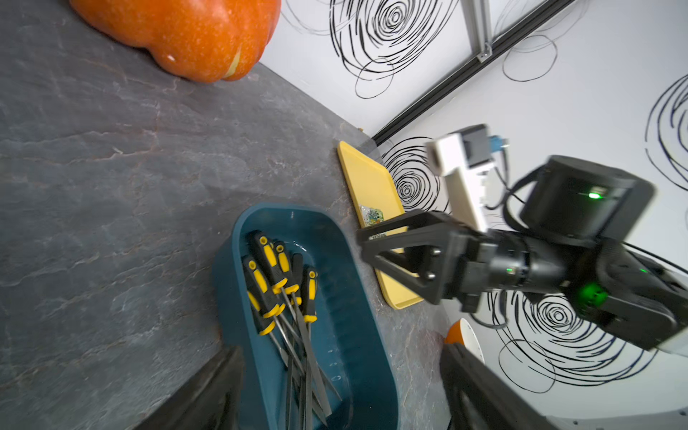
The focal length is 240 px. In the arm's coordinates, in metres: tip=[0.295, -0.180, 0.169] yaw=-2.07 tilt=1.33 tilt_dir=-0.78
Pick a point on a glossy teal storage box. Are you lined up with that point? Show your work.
Glossy teal storage box: pixel (347, 342)
Going straight down, the gripper lands at: (174, 397)
Gap right in the image ≈ 0.172 m
Gap up in the image ≈ 0.067 m
Image right, in the arm's axes = (cos(yaw), sin(yaw)) = (cos(-2.07), sin(-2.07)) = (-0.479, -0.878)
Image up, in the arm's axes = (-sin(yaw), cos(yaw)) = (0.878, -0.479)
Move = gap right × image right + gap up × image up = 0.172 × (-0.479, -0.878) + 0.067 × (0.878, -0.479) = (-0.024, -0.183) m
New position = tip + move = (0.295, -0.180) + (-0.024, -0.183) = (0.271, -0.363) m
Length of the move = √((-0.024)² + (-0.183)²) = 0.185 m
Lined up (within 0.02 m)? 0.185 ≥ 0.02, so no
